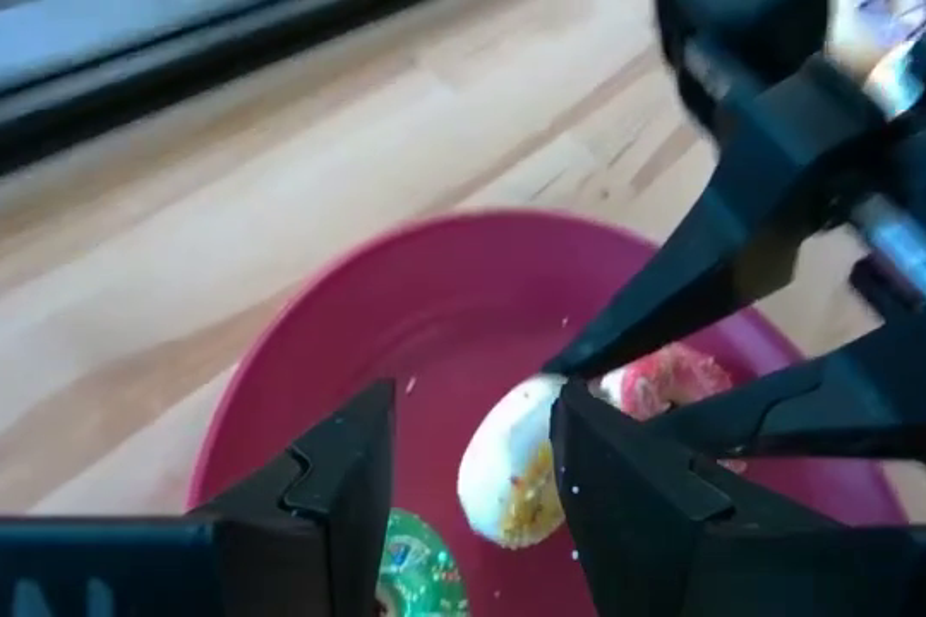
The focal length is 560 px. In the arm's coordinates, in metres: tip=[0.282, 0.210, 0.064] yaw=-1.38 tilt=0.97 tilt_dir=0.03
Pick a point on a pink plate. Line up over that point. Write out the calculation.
Pink plate: at (438, 311)
Spot straight below the gripper: (424, 493)
Gap right in the image: about 0.003 m
Gap up in the image: about 0.056 m
Image right, in the arm's axes = (cos(yaw), sin(yaw)) = (cos(-1.38), sin(-1.38)) = (0.190, -0.982)
Image up, in the arm's axes = (-sin(yaw), cos(yaw)) = (0.982, 0.190)
Move = gap right * image right + gap up * image up = 0.003 * (0.190, -0.982) + 0.056 * (0.982, 0.190) = (0.056, 0.008) m
New position = tip + move = (0.282, 0.210) + (0.056, 0.008) = (0.338, 0.218) m
Length of the move = sqrt(0.056^2 + 0.008^2) = 0.057 m
Lined up before moving (within 0.02 m)? 0.057 >= 0.02, so no
